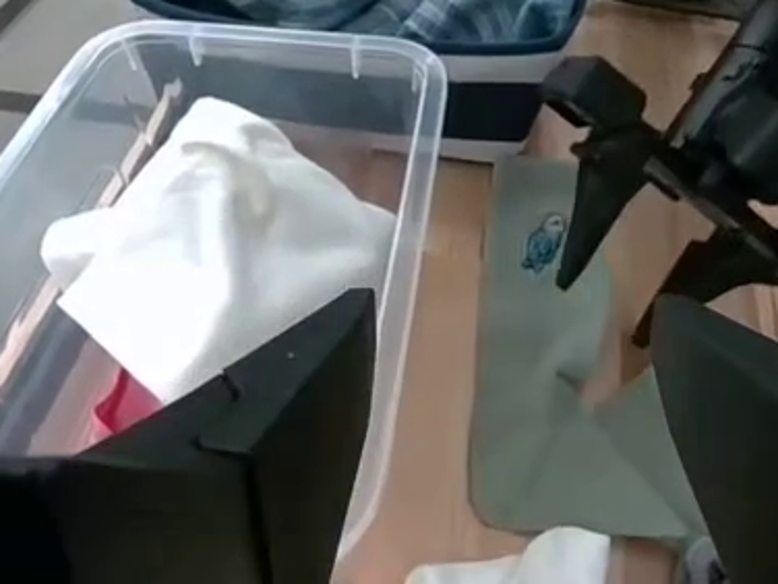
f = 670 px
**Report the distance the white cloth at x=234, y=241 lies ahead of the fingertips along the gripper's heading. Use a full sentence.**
The approach-axis offset between the TCP and the white cloth at x=234, y=241 is 0.146m.

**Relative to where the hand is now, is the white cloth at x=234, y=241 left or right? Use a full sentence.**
In the photo, the white cloth at x=234, y=241 is found to the left of the gripper.

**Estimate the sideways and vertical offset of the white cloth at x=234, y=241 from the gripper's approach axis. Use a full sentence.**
Aligning the claw with the white cloth at x=234, y=241 in the tool frame takes 0.102m left and 0.044m down.

